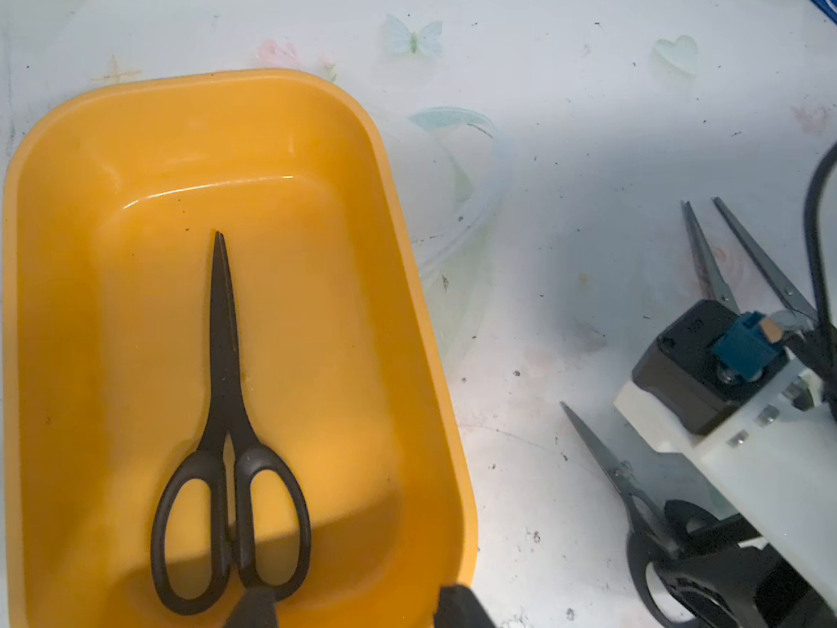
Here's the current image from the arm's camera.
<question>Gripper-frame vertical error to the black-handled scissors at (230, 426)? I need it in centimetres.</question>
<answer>down 6.2 cm</answer>
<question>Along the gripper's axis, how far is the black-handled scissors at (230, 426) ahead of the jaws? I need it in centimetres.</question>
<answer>12.4 cm</answer>
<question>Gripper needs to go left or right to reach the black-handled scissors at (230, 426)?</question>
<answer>left</answer>
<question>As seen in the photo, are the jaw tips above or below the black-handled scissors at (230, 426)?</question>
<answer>below</answer>
